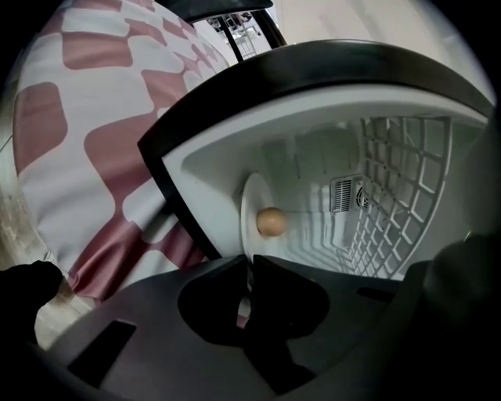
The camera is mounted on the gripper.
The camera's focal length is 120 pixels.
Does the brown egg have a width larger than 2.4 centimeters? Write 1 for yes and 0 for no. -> 1
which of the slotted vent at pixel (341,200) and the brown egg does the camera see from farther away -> slotted vent
